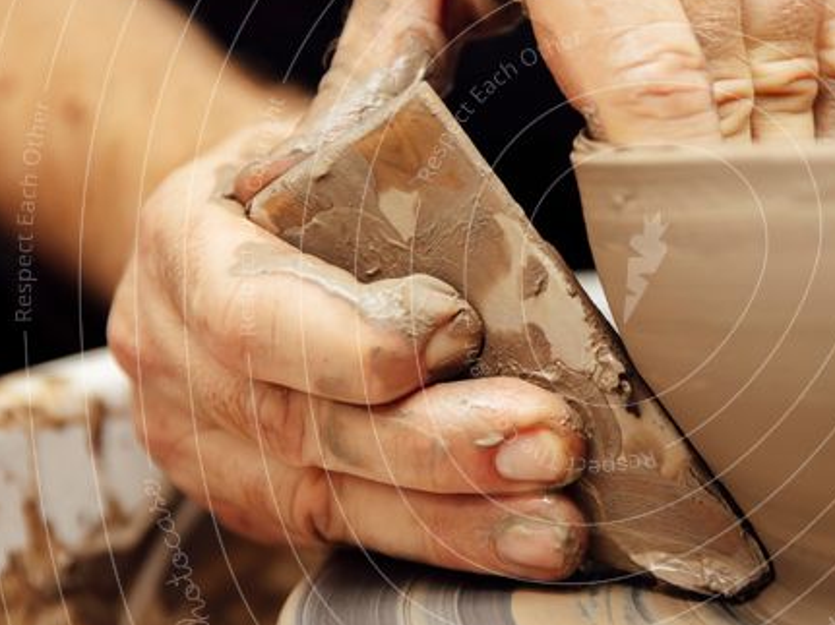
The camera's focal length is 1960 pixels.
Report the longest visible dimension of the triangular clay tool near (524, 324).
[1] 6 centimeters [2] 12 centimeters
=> [2]
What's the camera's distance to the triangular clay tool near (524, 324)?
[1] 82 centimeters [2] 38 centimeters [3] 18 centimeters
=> [2]
